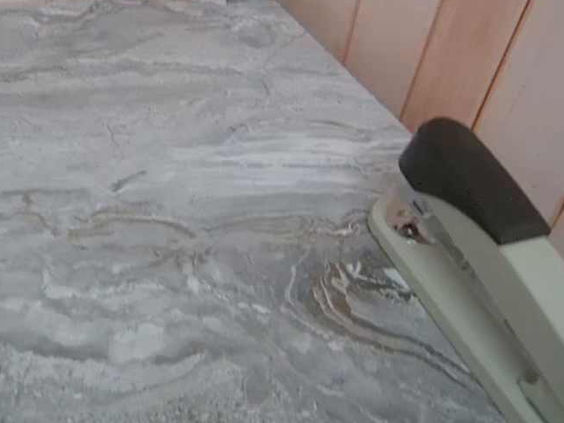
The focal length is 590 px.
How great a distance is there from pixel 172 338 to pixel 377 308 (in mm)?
94

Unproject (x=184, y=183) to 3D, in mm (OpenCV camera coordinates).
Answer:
(-55, -15, 317)

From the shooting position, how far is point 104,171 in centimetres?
31.3

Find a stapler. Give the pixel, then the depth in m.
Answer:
[549, 318], 0.231 m

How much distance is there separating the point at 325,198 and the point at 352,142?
2.24 inches

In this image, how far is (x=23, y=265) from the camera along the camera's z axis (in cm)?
25.8

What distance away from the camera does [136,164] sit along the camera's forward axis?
32.2 cm

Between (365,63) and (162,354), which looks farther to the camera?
(365,63)

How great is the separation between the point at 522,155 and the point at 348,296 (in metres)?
0.139

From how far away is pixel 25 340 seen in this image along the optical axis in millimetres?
233

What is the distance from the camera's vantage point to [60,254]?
268mm

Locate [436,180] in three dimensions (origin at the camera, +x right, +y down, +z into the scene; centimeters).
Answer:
(6.5, -1.4, 27.3)

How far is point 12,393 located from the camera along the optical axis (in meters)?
0.217

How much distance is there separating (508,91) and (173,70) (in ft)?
0.687

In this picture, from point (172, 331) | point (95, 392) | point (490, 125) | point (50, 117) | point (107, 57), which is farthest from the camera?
point (107, 57)

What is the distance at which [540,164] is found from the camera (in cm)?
34.2

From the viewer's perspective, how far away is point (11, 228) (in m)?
0.272
